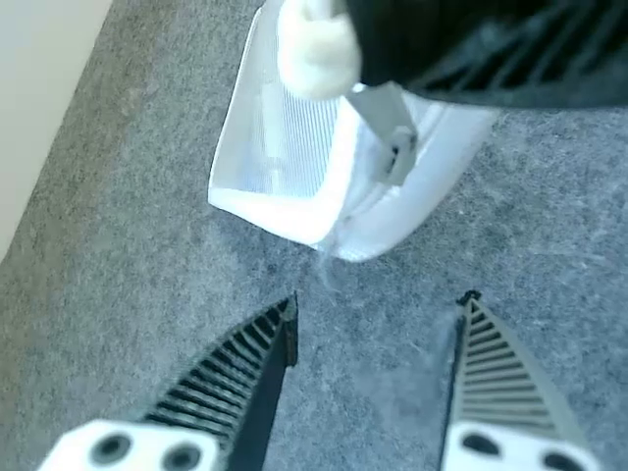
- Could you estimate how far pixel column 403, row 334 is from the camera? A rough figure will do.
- ~8 in
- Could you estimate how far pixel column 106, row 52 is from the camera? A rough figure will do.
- ~16 in
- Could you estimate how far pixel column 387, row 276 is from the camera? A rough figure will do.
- ~9 in
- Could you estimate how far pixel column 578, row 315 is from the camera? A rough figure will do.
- ~7 in
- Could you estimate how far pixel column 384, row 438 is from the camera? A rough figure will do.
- ~8 in
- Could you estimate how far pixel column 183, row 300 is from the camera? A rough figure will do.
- ~11 in
